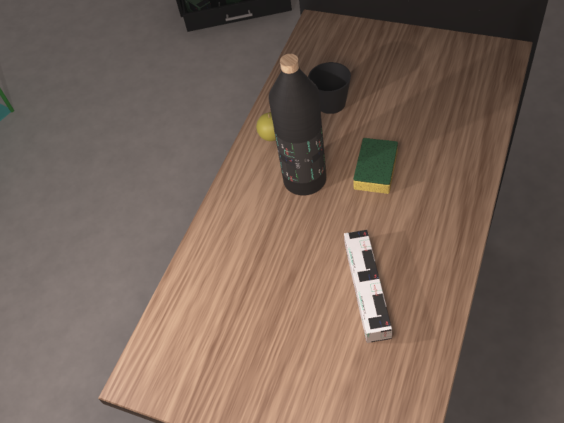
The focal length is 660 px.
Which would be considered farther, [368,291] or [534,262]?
[534,262]

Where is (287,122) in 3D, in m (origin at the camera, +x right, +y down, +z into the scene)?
(0.009, -0.154, 1.140)

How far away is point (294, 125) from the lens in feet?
3.747

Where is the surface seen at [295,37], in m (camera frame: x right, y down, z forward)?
(0.031, -0.419, 1.587)

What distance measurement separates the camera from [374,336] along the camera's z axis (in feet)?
3.585

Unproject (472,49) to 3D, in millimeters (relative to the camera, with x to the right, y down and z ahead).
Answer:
(431, -366, 1494)

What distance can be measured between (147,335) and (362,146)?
550 mm

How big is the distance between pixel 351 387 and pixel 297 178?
1.335 ft

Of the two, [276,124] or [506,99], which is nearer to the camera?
[276,124]

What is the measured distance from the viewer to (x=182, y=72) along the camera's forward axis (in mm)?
2815

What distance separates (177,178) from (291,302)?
1395 mm

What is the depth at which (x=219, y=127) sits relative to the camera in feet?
8.545

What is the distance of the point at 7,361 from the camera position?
6.912 ft

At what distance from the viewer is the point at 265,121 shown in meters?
1.359

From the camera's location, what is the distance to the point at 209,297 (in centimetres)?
119.5

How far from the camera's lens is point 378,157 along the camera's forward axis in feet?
4.255

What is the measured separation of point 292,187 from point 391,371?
41.0 centimetres

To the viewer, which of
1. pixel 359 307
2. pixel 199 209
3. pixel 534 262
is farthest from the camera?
pixel 534 262

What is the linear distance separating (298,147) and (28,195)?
165.0 cm

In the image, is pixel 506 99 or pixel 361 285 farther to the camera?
pixel 506 99

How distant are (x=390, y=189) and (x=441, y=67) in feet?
1.199

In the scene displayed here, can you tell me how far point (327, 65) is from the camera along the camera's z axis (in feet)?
4.625

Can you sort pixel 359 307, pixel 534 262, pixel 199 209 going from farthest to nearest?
pixel 534 262
pixel 199 209
pixel 359 307
